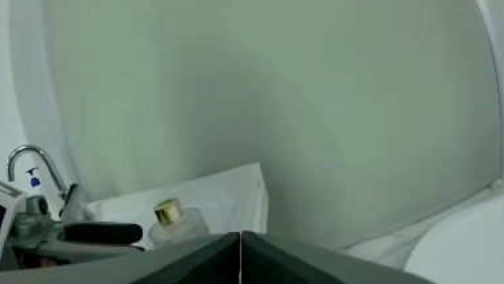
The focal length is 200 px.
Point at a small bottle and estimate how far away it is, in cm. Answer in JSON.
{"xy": [178, 224], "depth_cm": 20.3}
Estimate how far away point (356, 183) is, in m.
0.510
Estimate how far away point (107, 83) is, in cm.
59.0
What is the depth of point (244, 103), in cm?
52.5
